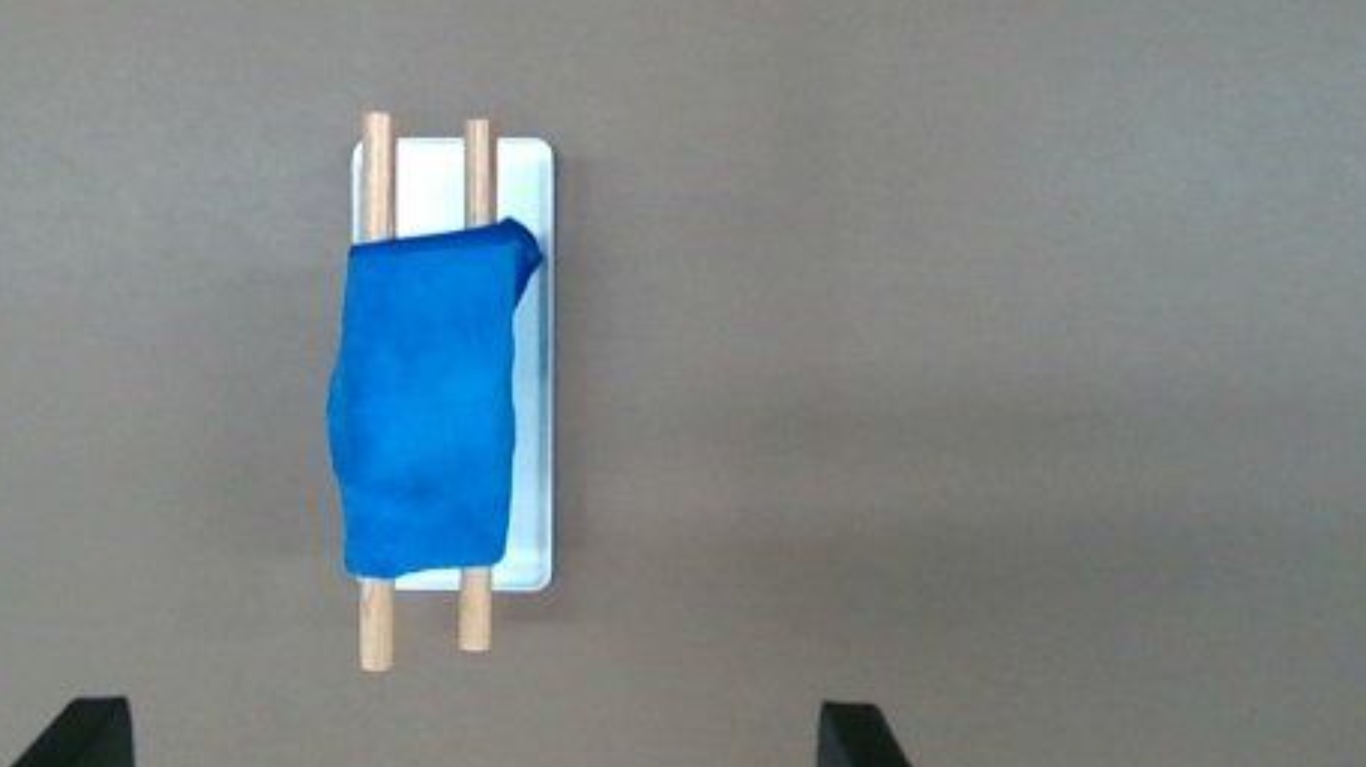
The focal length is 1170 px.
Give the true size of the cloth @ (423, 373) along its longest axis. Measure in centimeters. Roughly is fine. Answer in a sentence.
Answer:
That's around 14 cm.
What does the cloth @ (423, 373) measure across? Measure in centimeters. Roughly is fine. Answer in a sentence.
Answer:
I'd estimate 8 cm.
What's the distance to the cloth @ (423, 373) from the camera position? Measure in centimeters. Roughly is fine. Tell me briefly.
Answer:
48 cm or so.
